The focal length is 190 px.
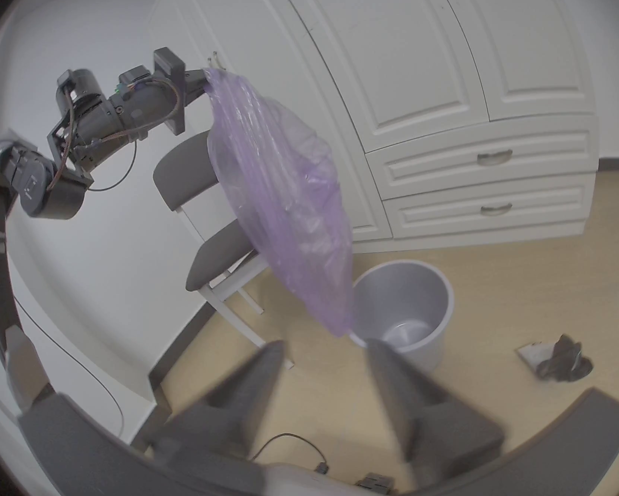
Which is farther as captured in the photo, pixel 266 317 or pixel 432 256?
pixel 266 317

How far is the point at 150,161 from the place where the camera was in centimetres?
79.3

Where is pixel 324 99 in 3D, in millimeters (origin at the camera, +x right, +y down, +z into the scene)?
(44, -475, 521)

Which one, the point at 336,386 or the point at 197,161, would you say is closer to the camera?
the point at 336,386

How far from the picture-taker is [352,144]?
587mm

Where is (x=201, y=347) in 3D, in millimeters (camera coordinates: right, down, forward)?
(-592, 540, 911)

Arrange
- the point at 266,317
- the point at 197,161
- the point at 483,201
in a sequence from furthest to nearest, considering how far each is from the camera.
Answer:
the point at 266,317, the point at 197,161, the point at 483,201

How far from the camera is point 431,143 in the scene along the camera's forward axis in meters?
0.460

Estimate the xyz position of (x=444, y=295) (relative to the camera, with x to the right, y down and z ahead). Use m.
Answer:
(0.269, 0.096, 0.329)

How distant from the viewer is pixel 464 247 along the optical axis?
0.615 meters

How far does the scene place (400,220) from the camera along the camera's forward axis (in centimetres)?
69.1

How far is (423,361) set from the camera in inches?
11.88

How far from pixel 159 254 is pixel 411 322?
1.205 meters

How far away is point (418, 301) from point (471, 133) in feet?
1.613

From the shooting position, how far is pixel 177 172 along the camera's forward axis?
0.606 meters

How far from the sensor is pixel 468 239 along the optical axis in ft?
1.942

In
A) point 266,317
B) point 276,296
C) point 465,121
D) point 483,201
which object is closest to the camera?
point 465,121

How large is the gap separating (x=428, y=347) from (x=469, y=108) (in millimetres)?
593

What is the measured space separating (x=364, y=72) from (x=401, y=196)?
0.418m

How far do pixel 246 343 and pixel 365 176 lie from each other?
847 millimetres

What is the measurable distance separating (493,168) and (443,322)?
501 millimetres

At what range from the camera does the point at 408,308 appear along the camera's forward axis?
0.487 m

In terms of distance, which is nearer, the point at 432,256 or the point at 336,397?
the point at 336,397
